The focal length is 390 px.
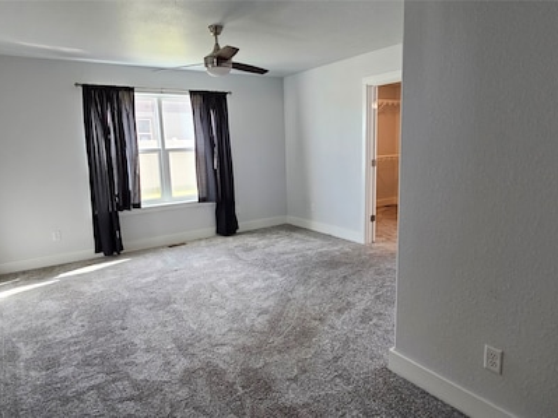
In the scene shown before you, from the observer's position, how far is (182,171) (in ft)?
17.2

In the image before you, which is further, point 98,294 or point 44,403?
point 98,294

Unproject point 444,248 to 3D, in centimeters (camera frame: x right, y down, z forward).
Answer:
(78, 19, 187)

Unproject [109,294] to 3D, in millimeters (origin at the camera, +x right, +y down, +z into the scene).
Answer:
(-1498, 754, 3446)

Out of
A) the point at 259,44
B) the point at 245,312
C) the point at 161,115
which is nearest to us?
the point at 245,312

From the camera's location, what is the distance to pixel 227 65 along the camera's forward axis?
3.19m

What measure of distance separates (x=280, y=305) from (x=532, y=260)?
6.38ft

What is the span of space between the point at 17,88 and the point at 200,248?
8.39 ft

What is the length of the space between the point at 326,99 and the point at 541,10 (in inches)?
148

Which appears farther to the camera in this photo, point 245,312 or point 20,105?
point 20,105

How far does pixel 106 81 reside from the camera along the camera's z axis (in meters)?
4.40

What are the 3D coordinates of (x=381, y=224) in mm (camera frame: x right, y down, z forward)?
(1512, 229, 5858)

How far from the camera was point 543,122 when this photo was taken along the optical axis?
1.46 m

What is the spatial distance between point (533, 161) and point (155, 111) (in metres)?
4.34

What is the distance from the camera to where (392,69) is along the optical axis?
417cm

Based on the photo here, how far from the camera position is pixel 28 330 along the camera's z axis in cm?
281

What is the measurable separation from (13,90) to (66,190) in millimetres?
1119

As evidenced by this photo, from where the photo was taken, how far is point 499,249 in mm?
1653

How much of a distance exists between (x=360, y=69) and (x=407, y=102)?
2.87 metres

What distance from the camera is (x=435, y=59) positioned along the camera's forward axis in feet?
5.82

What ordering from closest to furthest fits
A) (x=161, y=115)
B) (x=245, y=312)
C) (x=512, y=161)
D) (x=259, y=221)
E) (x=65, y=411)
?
(x=512, y=161) → (x=65, y=411) → (x=245, y=312) → (x=161, y=115) → (x=259, y=221)

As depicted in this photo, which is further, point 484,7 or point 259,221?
point 259,221

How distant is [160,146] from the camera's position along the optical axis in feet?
16.3
